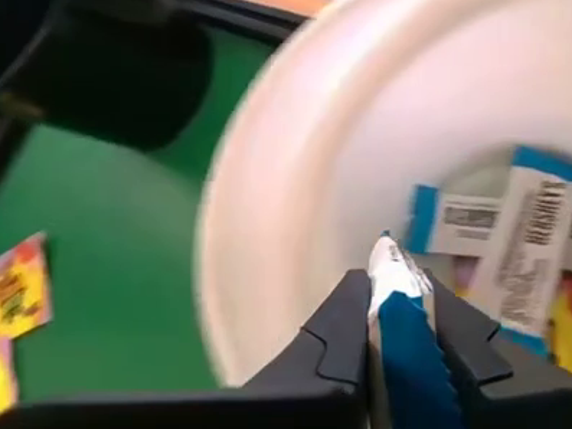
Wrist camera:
Operator: Depth of the slim white-and-blue candy packet at (394, 328) from the viewer?
Robot: about 74 mm
Operator: I want to know how far the surface at (319, 61) is from the camera.
Robot: about 153 mm
Operator: distance from camera to the surface at (549, 320)?
Robot: about 159 mm
Operator: With the surface at (414, 0) as zero, what's the depth of the surface at (404, 69)?
Robot: about 23 mm
Operator: Find the depth of the surface at (42, 213).
Robot: about 439 mm
Operator: How far is it from the surface at (536, 369) over to the slim white-and-blue candy packet at (394, 328)?
Robot: about 22 mm
Operator: I want the one farther from the camera, the surface at (368, 148) or the surface at (536, 369).
Robot: the surface at (368, 148)
Operator: How far apart, point to point, are the surface at (42, 213) and the surface at (404, 69)?
Robot: about 379 mm
